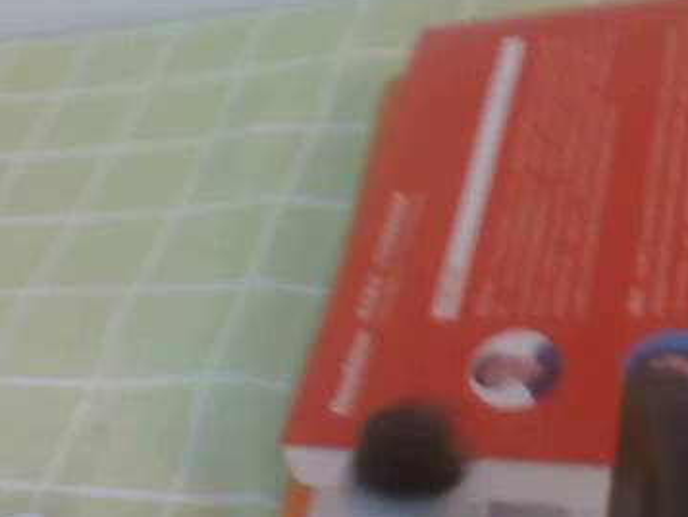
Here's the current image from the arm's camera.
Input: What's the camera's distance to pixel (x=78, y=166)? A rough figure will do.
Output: around 47cm
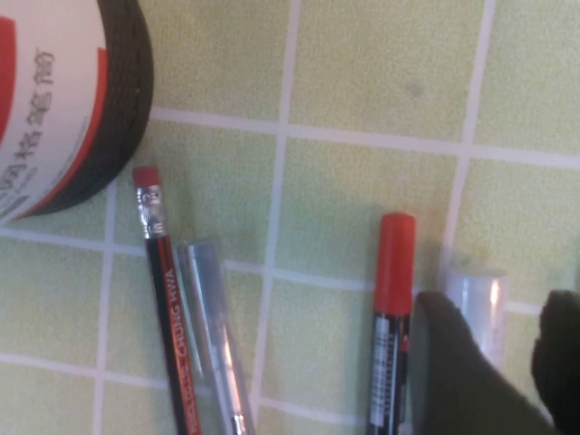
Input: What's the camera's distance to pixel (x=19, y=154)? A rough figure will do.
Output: around 10cm
